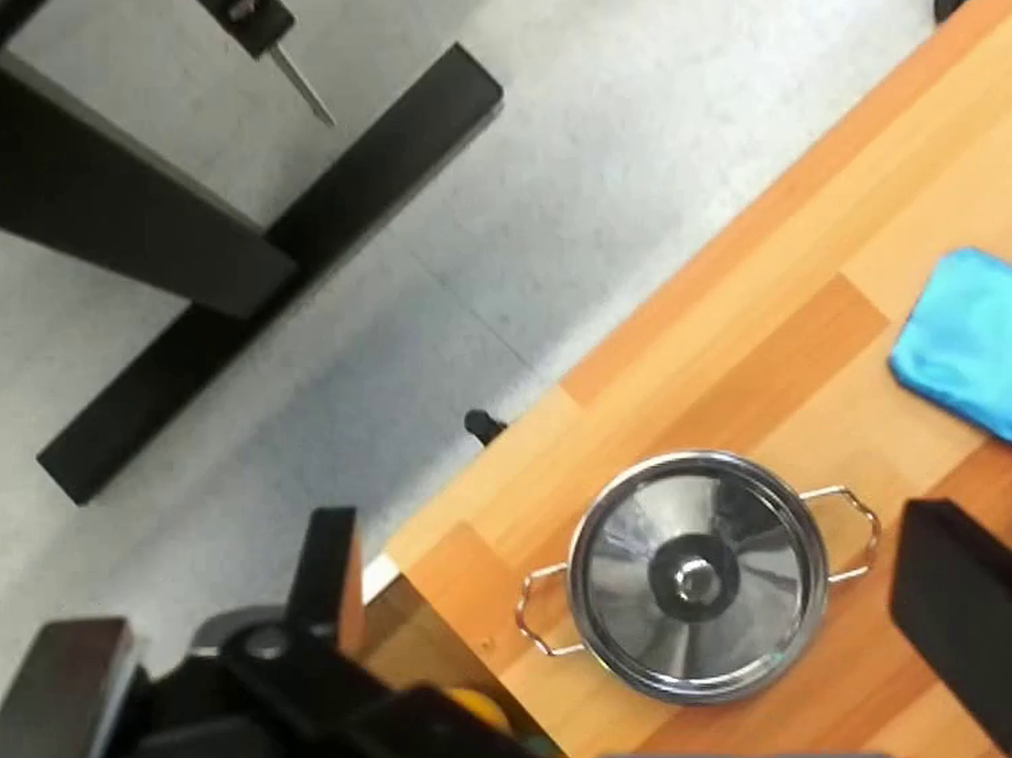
Q1. Which side border of the image, left or right, has less space between it and the lid?
A1. right

Q2. If the lid swapped spots with whatever lies at the centre of the frame, would the centre item head right or left?
A2. right

